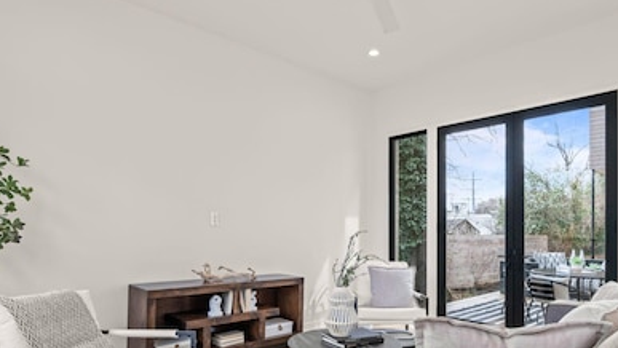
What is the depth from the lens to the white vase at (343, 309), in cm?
246.3
